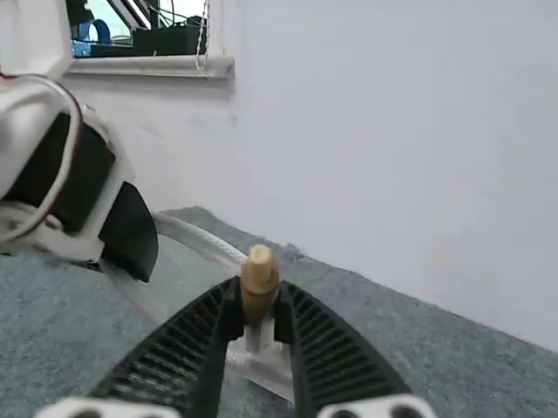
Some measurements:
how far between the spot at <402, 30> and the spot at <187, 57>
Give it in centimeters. 35.5 centimeters
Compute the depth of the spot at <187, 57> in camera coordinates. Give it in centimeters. 61.9 centimeters
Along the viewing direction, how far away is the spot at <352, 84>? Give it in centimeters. 44.5 centimeters
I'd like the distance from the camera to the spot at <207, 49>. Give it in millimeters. 596 millimeters
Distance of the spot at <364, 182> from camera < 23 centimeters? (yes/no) no
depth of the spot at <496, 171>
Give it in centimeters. 36.3 centimeters
